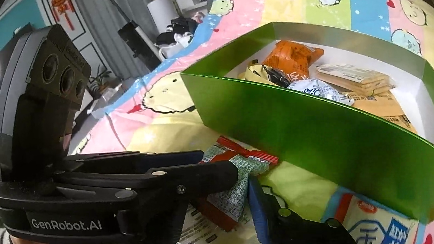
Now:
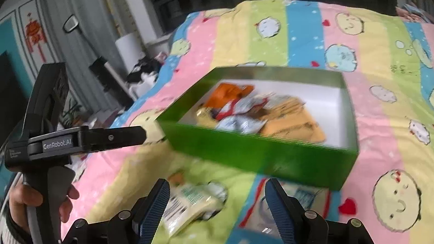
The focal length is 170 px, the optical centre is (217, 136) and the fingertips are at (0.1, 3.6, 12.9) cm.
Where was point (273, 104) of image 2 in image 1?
[362, 77]
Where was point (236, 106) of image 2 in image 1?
[309, 71]
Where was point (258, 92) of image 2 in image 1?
[329, 60]
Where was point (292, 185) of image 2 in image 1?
[385, 212]
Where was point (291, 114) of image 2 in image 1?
[382, 98]
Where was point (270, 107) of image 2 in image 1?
[358, 80]
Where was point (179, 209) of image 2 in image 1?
[204, 235]
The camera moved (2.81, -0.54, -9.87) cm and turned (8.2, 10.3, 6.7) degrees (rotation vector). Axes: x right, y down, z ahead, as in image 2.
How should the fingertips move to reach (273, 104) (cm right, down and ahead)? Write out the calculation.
Same point in image 1: (362, 77)
Lens distortion: too large to triangulate
Depth ≈ 24.9 cm
Right of the camera ≈ 8.5 cm
Down from the camera ≈ -5.0 cm
Offset = (right, down, depth) - fingertips = (8.5, -5.0, 24.9) - (0.1, 3.6, 12.9) = (8.4, -8.6, 12.0) cm
Is that point where the fingertips would close? no
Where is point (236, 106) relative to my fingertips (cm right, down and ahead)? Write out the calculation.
Same point in image 1: (309, 71)
Lens distortion: too large to triangulate
Depth ≈ 23.9 cm
Right of the camera = (x - centre x) · depth / focal length = (236 - 217) · 23.9 / 170 = 2.7 cm
Down from the camera = (y - centre y) · depth / focal length = (106 - 136) · 23.9 / 170 = -4.2 cm
Offset = (right, down, depth) - fingertips = (2.7, -4.2, 23.9) - (0.1, 3.6, 12.9) = (2.6, -7.8, 11.0) cm
Is that point where the fingertips would close? no
